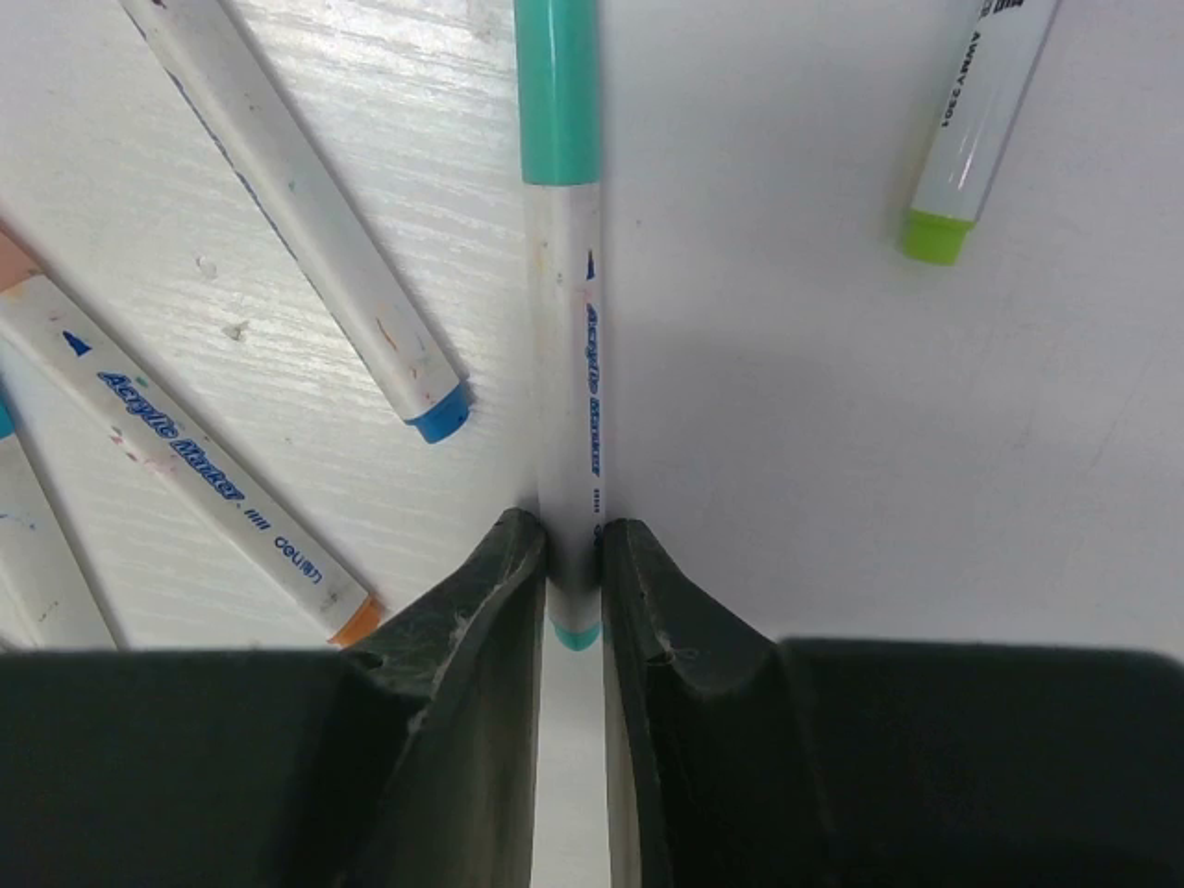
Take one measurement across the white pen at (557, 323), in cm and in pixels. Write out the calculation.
True size: about 1.1 cm
Edges: (533, 325), (600, 322)
Size in pixels = sqrt((600 - 533)^2 + (325 - 322)^2) = 67 px
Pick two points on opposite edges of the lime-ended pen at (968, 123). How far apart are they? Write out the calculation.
True size: about 1.1 cm
Edges: (943, 114), (1008, 138)
Size in pixels = sqrt((1008 - 943)^2 + (138 - 114)^2) = 69 px
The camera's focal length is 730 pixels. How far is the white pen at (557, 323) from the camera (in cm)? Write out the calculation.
Distance = focal length * true size / size in pixels = 730 * 1.1 / 67 = 12.0 cm
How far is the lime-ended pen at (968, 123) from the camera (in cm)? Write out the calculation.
Distance = focal length * true size / size in pixels = 730 * 1.1 / 69 = 11.6 cm
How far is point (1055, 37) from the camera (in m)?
0.11
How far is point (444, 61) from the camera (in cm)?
11.6
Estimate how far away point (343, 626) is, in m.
0.15
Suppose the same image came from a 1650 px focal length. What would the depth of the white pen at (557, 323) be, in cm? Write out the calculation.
Distance = focal length * true size / size in pixels = 1650 * 1.1 / 67 = 27.1 cm
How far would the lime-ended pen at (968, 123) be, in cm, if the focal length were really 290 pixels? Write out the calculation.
Distance = focal length * true size / size in pixels = 290 * 1.1 / 69 = 4.6 cm
